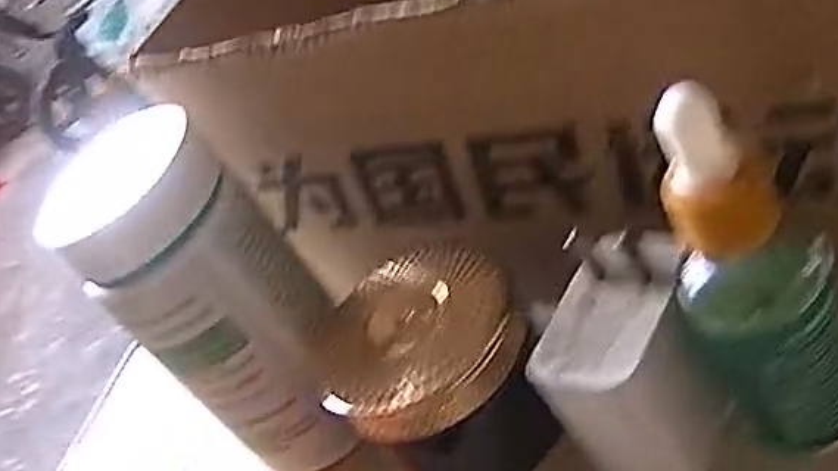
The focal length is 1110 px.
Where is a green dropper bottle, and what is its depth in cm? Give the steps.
Location: (759, 298)
Edges: (675, 297), (819, 237)
Size in the image = √((819 − 675)² + (297 − 237)²) = 156 px
True size ≈ 3.4 cm
Depth = focal length × true size / size in the image = 1110 × 3.4 / 156 = 24.2 cm
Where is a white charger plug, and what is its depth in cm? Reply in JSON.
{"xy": [625, 386], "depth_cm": 24.0}
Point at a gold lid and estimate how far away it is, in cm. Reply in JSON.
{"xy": [442, 373], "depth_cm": 27.4}
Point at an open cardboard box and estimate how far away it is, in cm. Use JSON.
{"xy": [812, 34], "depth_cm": 22.2}
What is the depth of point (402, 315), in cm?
29.4
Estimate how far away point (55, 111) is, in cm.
177.7
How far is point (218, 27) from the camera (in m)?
0.346
